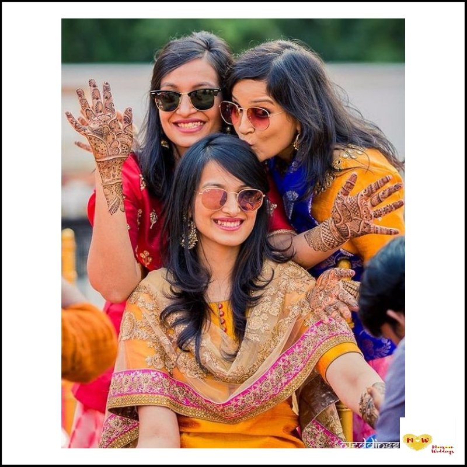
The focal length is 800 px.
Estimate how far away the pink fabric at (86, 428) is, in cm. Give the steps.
Edge pixels: (79, 402), (69, 448)
True size ≈ 23.5 cm
Apparent size = √((79 − 69)² + (448 − 402)²) = 47 px
Distance = focal length × true size ÷ apparent size = 800 × 23.5 ÷ 47 = 400.0 cm
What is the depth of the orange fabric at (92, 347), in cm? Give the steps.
Edge pixels: (86, 302), (86, 382)
True size ≈ 34.8 cm
Apparent size = 382 − 302 = 80 px
Distance = focal length × true size ÷ apparent size = 800 × 34.8 ÷ 80 = 348.0 cm
